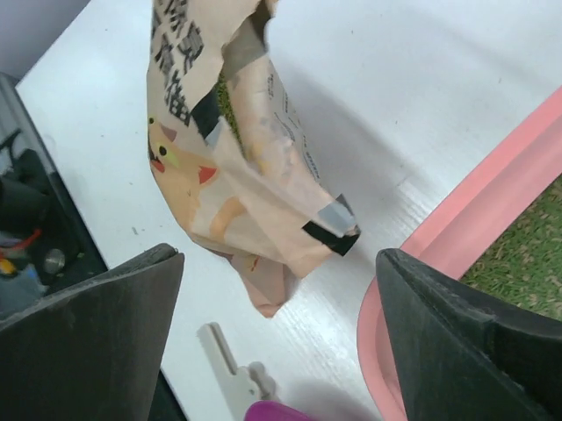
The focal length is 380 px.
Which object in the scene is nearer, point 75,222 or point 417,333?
point 417,333

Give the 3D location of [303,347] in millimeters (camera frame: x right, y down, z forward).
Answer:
(19, 118, 324)

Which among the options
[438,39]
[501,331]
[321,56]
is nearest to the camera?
[501,331]

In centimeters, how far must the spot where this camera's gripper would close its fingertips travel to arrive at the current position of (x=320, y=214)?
4.7

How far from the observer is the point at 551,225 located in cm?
26.8

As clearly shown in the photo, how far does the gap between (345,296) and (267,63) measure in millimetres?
205

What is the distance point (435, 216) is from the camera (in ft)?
0.746

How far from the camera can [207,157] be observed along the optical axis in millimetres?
241

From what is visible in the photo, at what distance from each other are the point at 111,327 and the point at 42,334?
1.00 inches

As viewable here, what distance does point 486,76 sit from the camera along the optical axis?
1.047 feet

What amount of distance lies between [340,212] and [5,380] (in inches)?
6.15

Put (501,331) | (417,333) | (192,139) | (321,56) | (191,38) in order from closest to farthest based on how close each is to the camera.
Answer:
(501,331) < (417,333) < (191,38) < (192,139) < (321,56)

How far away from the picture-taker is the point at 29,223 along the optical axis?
460 millimetres

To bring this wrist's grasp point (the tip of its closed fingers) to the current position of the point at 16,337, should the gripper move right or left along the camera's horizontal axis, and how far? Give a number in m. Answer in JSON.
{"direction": "left", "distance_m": 0.041}

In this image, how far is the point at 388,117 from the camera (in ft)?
1.129

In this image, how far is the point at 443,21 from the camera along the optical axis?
346mm

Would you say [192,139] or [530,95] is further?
[530,95]

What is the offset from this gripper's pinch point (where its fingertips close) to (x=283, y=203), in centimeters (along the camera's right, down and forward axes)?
(0.3, -2.1, 4.6)

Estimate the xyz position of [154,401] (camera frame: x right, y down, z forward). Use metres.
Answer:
(-0.123, 0.186, 0.367)

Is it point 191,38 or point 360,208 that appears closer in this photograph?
point 191,38

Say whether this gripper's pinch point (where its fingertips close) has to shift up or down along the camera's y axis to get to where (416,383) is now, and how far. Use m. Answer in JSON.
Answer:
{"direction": "down", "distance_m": 0.032}

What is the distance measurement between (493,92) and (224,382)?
0.343 m

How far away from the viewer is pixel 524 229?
0.904 feet

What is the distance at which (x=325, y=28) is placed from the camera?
1.295ft

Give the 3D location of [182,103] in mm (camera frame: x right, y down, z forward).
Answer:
(-57, -62, 218)

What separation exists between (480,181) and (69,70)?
57.1 cm
